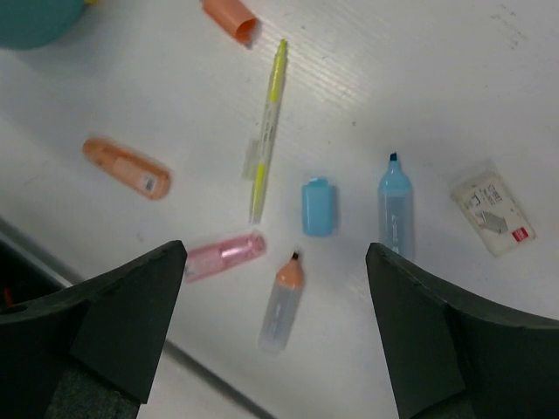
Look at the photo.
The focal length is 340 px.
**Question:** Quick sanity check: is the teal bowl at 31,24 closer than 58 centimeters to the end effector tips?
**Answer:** Yep.

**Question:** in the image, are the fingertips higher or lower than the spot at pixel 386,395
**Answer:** Higher.

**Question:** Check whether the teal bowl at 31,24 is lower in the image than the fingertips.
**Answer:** Nope.

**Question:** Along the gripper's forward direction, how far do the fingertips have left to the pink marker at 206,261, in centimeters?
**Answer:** About 7.6 centimeters.

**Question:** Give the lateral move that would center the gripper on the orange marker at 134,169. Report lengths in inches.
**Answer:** Left: 5.0 inches.

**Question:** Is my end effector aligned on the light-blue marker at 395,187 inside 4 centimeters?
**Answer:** Nope.

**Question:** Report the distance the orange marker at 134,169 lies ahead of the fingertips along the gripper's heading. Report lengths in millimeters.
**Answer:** About 132 millimeters.

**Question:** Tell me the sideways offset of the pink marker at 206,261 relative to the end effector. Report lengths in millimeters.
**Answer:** Left: 66 millimeters.

